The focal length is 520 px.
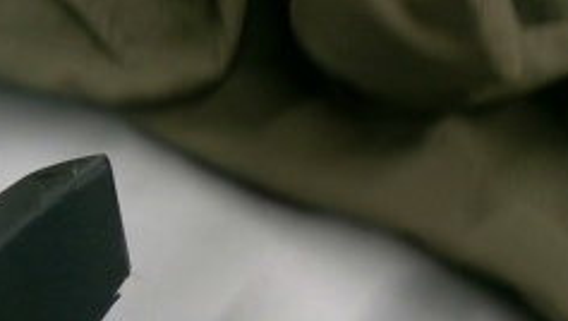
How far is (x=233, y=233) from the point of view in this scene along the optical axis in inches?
5.55

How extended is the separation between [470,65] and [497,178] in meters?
0.065

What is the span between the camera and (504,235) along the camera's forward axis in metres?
0.142

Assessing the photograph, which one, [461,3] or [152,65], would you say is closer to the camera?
[461,3]

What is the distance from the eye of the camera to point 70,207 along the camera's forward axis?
7.5 centimetres

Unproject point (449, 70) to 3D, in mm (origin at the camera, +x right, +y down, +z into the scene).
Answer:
(35, -19, 110)

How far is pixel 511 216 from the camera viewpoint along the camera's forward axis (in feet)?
0.483

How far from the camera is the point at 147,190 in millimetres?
145

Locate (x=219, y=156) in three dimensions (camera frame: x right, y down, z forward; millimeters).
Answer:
(-18, -1, 152)

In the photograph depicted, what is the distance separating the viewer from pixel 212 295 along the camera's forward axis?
0.427 feet

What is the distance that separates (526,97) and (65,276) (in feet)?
0.513

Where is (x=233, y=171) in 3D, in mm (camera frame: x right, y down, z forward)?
(-14, 3, 151)

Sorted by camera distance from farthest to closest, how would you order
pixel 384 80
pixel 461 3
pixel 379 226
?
pixel 379 226 → pixel 384 80 → pixel 461 3

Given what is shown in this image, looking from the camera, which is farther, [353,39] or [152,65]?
[152,65]

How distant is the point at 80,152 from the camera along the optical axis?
149 mm

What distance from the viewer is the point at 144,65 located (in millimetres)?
158

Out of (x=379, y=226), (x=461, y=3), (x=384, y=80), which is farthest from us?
(x=379, y=226)

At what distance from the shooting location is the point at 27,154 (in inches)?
5.78

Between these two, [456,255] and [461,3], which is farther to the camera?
[456,255]

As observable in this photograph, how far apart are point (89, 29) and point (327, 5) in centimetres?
7.8

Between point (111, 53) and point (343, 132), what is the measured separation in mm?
70

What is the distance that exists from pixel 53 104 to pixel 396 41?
101mm

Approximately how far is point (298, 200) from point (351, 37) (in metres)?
0.052
